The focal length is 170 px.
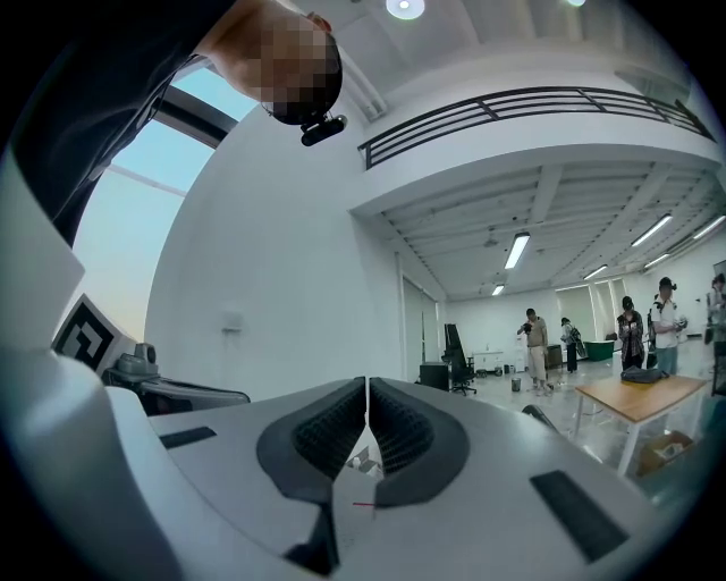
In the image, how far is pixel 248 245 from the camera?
0.768 meters

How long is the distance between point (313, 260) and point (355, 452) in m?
1.599

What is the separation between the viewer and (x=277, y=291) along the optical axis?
88.9 centimetres

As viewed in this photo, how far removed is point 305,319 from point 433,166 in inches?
59.36

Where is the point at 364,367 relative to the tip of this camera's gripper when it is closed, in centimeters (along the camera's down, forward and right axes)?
(61.0, 136.4, -1.9)

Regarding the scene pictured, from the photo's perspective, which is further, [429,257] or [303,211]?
[429,257]

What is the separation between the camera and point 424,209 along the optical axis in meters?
1.867

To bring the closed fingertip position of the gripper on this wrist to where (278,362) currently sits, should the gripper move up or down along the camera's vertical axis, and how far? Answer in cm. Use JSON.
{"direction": "down", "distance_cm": 32.0}

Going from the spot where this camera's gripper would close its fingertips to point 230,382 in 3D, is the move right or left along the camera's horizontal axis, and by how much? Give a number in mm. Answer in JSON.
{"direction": "left", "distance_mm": 616}

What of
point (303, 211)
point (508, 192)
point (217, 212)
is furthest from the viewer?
point (508, 192)

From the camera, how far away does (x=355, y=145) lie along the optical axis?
190.3 cm

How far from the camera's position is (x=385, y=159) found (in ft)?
5.358

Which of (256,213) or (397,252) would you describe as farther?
(397,252)

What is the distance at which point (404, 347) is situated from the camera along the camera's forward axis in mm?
2196

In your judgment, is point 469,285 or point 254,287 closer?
point 254,287

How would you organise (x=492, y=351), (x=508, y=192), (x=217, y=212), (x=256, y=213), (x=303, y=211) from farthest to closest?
(x=492, y=351) → (x=508, y=192) → (x=303, y=211) → (x=256, y=213) → (x=217, y=212)

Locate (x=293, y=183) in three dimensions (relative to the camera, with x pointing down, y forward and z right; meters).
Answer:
(-0.787, 1.034, -0.529)

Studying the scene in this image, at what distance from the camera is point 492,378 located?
13.807ft

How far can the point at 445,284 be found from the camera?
4.542 meters

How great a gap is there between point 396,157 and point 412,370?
130.04 inches

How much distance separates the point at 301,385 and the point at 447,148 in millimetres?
2067

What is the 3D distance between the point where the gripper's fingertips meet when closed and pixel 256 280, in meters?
0.901

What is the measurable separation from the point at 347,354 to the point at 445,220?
1.999 metres

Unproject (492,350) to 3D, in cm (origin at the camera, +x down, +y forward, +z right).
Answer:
(174.5, 445.5, 388.1)

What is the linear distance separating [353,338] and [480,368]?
522.8 centimetres

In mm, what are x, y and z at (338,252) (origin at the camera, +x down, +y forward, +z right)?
(-344, 1385, -241)

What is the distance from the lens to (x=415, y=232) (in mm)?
2331
